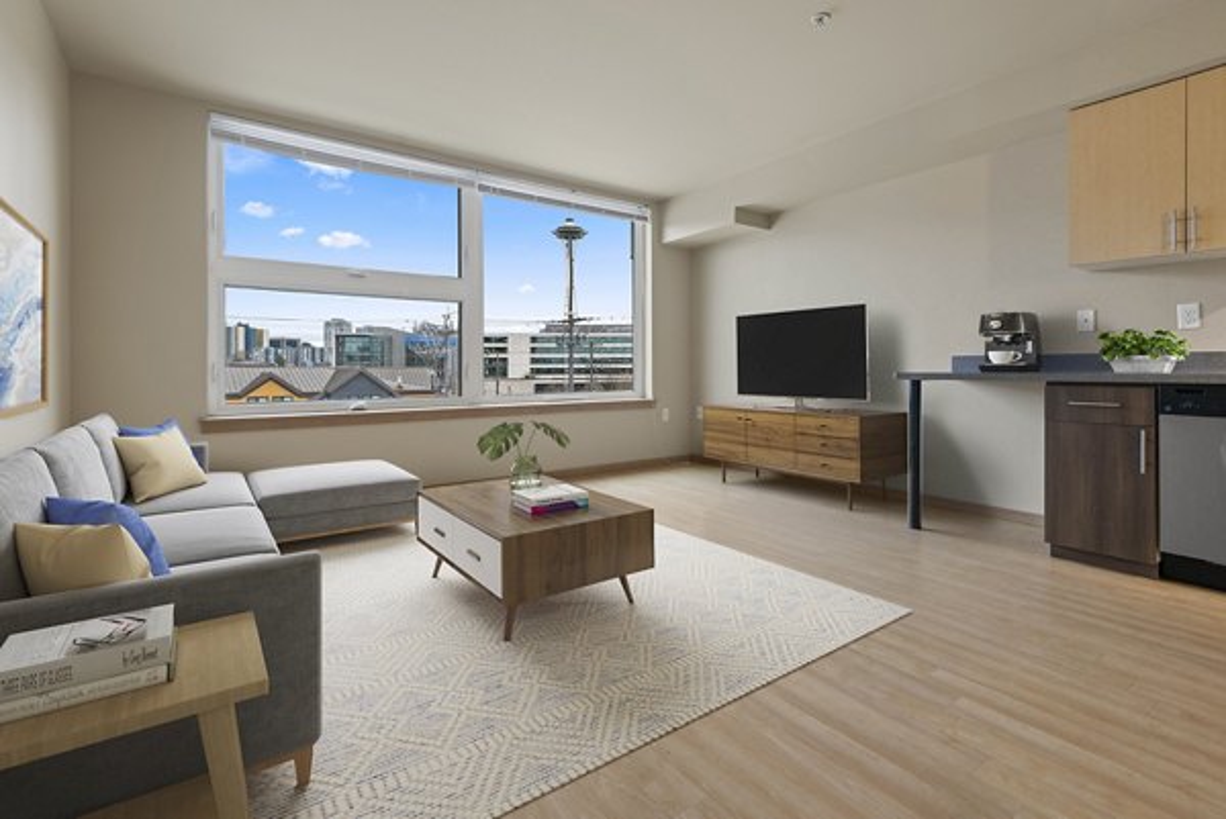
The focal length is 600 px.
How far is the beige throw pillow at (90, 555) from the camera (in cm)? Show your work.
Edges: (19, 567), (141, 548)
Real size ≈ 25.4 cm
Size in the image = sqrt((141 - 19)^2 + (567 - 548)^2) = 123 px
Distance from the camera = focal length * real size / size in the image = 600 * 25.4 / 123 = 123.9 cm
